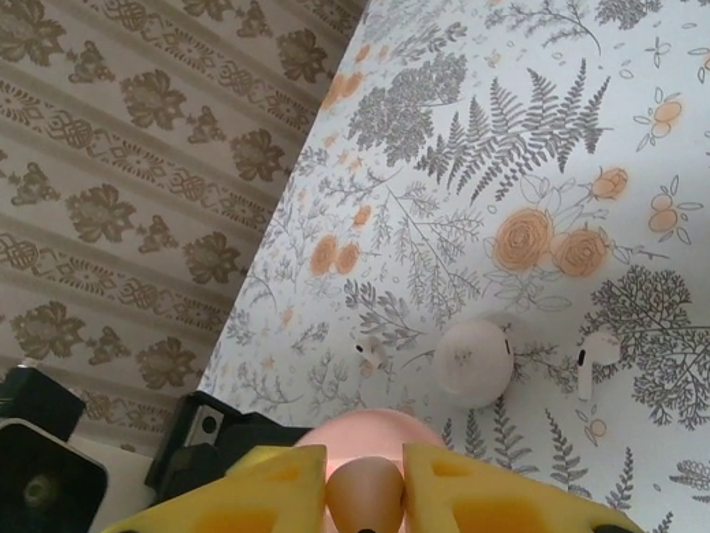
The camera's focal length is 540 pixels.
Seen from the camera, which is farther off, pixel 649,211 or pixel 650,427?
pixel 649,211
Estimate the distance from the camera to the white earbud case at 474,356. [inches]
11.2 inches
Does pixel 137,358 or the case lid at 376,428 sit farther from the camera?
pixel 137,358
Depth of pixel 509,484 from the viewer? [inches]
2.9 inches
